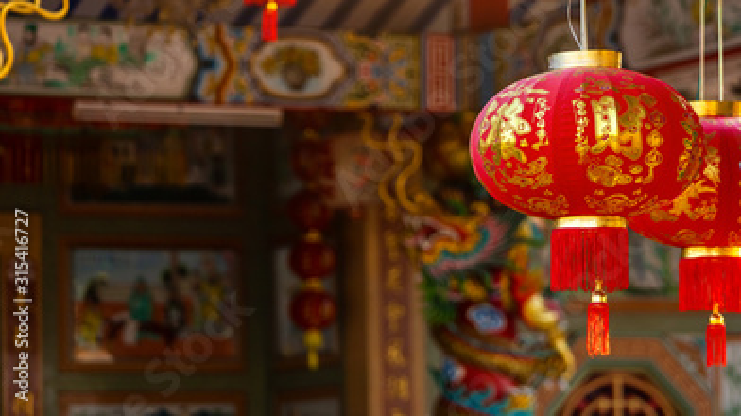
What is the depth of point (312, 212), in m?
13.179
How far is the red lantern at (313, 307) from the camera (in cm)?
1334.1
